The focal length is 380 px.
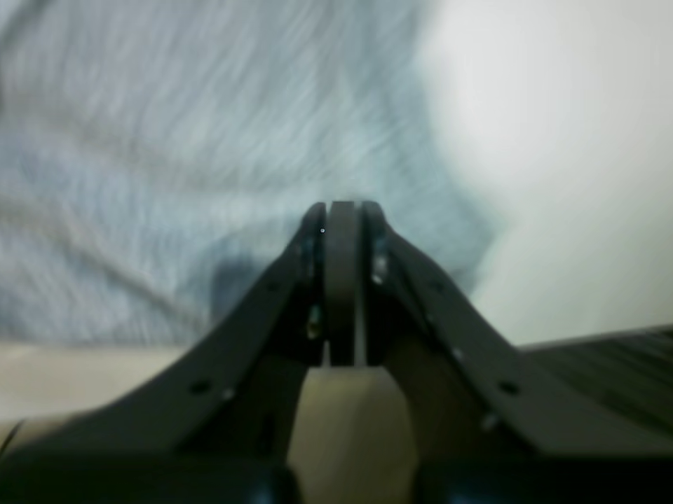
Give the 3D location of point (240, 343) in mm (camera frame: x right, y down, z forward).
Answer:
(-17, 16, 70)

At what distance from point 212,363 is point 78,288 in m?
0.109

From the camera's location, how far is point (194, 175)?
0.146 meters

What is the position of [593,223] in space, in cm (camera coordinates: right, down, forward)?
(13.1, -1.5, 18.3)

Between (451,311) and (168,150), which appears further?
(168,150)

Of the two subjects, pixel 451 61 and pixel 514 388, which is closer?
pixel 514 388

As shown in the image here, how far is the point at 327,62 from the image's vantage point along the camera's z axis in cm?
14.3

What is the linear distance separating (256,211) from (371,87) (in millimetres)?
66

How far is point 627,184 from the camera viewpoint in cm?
17.9

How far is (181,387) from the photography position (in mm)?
61

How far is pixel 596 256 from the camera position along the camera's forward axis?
0.625 feet

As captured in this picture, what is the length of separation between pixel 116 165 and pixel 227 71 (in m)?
0.050

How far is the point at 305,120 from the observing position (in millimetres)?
147

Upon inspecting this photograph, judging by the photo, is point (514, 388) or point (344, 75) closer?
point (514, 388)

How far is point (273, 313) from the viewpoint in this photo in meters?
0.077

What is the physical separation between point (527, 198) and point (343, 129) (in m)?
0.092

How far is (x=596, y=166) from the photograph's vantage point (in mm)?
172

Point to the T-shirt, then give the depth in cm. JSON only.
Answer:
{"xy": [102, 174], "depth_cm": 14.0}
